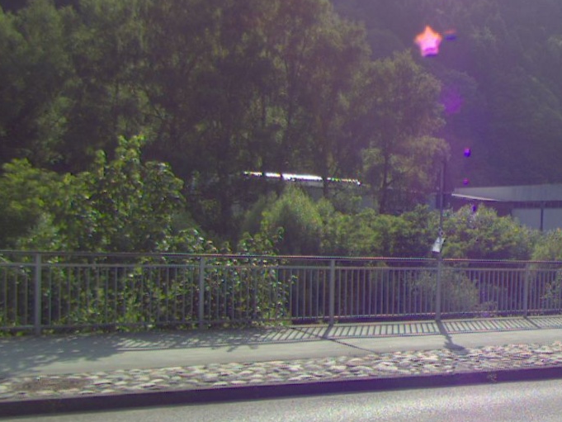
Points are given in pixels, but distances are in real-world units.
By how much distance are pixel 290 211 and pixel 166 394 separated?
40.6m

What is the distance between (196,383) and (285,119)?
73044mm

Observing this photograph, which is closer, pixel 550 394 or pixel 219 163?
pixel 550 394

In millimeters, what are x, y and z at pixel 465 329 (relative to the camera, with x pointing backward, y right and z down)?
(-13451, 3082, 1918)

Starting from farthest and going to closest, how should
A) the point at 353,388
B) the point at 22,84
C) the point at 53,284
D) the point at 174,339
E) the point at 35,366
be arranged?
the point at 22,84, the point at 53,284, the point at 174,339, the point at 35,366, the point at 353,388

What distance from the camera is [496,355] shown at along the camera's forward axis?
10368 mm

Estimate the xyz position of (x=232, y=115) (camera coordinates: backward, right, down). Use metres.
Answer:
(-78.80, -4.10, -8.37)

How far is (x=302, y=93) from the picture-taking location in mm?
80975

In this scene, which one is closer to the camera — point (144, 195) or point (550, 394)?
point (550, 394)

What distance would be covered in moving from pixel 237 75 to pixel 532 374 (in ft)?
228

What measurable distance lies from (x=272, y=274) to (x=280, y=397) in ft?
20.5

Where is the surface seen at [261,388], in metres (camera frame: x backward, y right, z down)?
(-9.11, -0.20, 1.86)

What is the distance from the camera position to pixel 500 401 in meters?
8.02

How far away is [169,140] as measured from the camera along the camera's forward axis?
267ft

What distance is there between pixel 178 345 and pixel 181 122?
6882 centimetres

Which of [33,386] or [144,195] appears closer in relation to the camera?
[33,386]

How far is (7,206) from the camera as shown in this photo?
1739 inches

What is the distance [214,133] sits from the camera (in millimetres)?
76636

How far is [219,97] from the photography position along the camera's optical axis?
73.2m

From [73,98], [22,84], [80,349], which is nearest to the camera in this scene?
[80,349]

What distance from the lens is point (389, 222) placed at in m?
48.5

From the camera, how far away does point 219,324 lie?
1356cm

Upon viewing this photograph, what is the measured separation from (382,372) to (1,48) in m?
65.8
